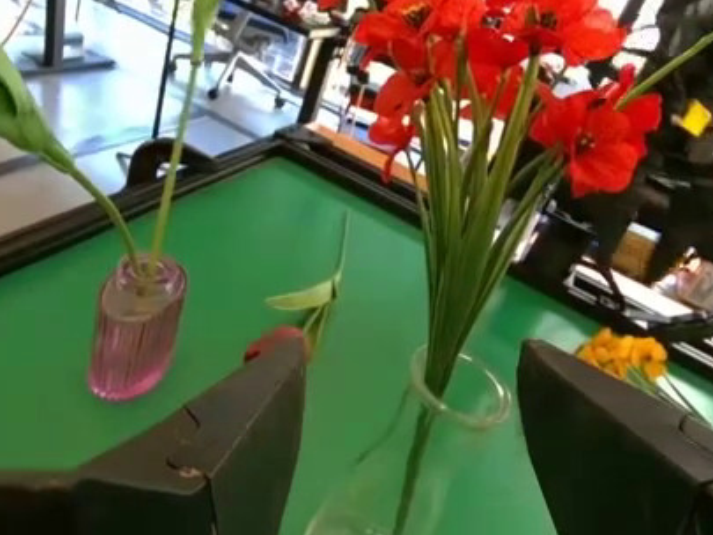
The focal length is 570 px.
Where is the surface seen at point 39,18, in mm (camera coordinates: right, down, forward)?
(-1707, -1343, 3022)

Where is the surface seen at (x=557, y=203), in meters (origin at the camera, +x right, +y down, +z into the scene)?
(0.225, -0.072, 0.641)

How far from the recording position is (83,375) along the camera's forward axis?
1.171ft

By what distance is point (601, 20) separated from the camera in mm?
162

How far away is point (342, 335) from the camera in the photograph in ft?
1.573

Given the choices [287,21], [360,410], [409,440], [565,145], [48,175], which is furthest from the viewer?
[48,175]

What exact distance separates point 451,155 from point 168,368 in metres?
0.255

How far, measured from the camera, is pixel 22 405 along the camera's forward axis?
325mm

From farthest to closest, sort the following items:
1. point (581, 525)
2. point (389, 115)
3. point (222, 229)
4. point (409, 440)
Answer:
1. point (222, 229)
2. point (409, 440)
3. point (389, 115)
4. point (581, 525)

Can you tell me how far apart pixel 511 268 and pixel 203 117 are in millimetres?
2693

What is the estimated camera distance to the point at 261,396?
7.8cm

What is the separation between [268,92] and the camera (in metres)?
3.656

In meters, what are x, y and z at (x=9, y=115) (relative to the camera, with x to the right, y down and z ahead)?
(-0.116, -0.051, 0.188)

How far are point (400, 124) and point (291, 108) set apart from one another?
3.472 meters

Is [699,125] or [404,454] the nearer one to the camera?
[404,454]

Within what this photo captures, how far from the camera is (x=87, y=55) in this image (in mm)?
3132

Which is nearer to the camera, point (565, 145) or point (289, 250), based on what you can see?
point (565, 145)

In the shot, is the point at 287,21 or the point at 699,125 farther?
the point at 287,21

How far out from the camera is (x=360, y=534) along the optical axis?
11.33 inches

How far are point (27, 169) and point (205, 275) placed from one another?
202.9cm

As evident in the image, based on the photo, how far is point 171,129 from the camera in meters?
2.787

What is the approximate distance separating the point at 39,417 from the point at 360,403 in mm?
208

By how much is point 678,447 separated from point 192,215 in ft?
1.735
